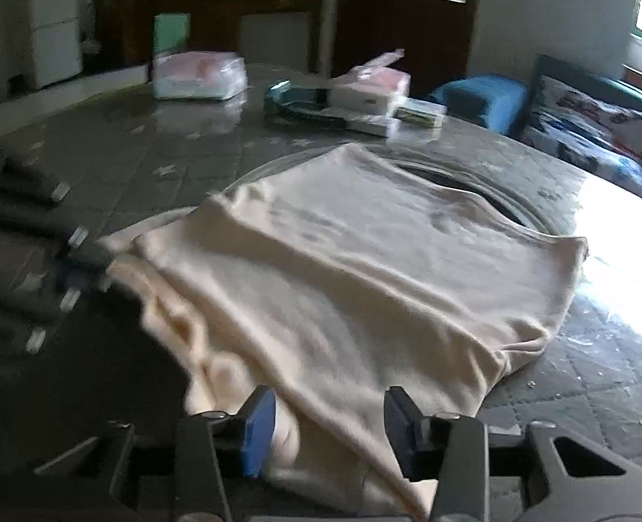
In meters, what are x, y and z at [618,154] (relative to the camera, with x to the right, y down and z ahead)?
(1.215, -0.461, 1.462)

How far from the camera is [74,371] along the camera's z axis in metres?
0.215

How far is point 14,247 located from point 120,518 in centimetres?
34.5

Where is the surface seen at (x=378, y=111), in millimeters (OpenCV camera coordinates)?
(77, -203, 567)

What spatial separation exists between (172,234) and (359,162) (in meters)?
0.240

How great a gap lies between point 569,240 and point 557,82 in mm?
1741

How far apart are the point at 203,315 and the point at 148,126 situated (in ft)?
1.298

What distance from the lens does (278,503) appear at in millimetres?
170

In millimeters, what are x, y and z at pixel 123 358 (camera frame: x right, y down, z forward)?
(-113, 54, 227)

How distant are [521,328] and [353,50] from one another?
273.4cm

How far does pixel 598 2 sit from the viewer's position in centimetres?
150.1

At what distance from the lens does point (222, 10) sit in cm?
214.7

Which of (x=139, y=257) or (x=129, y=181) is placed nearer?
(x=139, y=257)

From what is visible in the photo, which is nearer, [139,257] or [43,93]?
[139,257]

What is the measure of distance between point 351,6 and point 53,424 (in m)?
2.804

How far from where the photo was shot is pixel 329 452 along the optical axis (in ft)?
0.598

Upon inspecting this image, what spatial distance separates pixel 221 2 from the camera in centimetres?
211.7

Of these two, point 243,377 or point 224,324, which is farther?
point 224,324

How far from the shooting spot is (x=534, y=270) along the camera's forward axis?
1.084ft

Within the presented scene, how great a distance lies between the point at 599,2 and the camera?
1.497 m

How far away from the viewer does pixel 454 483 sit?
0.063 metres

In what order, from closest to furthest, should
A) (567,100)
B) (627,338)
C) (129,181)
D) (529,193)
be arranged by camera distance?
(627,338) < (129,181) < (529,193) < (567,100)

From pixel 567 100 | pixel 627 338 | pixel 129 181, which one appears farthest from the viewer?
pixel 567 100
